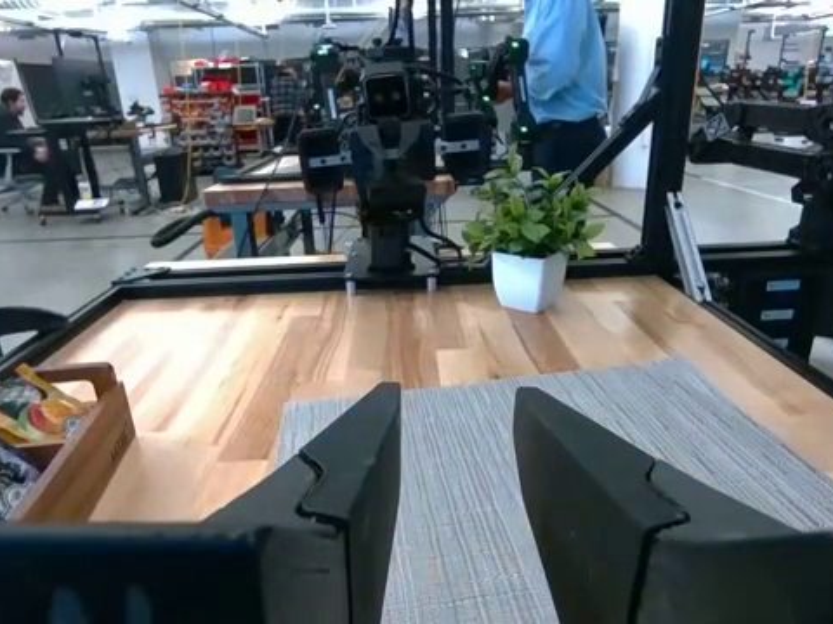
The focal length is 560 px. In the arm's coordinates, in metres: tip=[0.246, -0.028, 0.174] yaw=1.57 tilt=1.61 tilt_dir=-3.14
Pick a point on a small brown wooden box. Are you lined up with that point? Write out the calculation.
Small brown wooden box: at (78, 461)
Going straight down, the gripper lands: below the image
Error right in the image ≈ -0.228 m
Error up in the image ≈ 0.204 m
Image right, in the arm's axes = (cos(yaw), sin(yaw)) = (cos(1.57), sin(1.57)) = (0.001, 1.000)
Image up, in the arm's axes = (-sin(yaw), cos(yaw)) = (-1.000, 0.001)
Move = error right × image right + error up × image up = -0.228 × (0.001, 1.000) + 0.204 × (-1.000, 0.001) = (-0.204, -0.228) m
Goal = tip + move = (0.246, -0.028) + (-0.204, -0.228) = (0.042, -0.256) m
Length of the move = √((-0.204)² + (-0.228)²) = 0.306 m
Lined up (within 0.02 m)? 0.306 ≥ 0.02, so no
